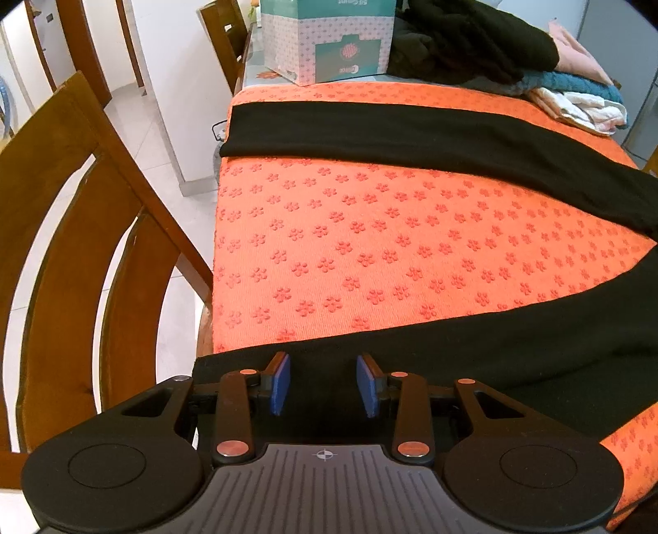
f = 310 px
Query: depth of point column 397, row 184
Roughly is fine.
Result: 255 millimeters
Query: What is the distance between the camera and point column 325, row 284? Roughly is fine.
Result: 203 millimeters
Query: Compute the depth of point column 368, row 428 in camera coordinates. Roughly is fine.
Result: 154 millimeters
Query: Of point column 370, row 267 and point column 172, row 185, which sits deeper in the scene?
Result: point column 172, row 185
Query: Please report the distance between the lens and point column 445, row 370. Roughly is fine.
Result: 169 millimeters
